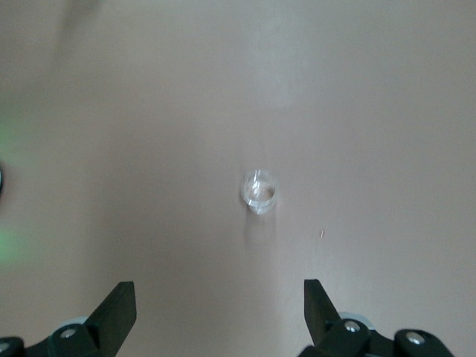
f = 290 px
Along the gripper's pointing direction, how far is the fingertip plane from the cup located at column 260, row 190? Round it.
29 cm

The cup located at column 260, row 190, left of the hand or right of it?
right

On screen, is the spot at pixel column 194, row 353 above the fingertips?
no

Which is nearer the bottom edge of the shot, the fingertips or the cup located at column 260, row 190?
the fingertips

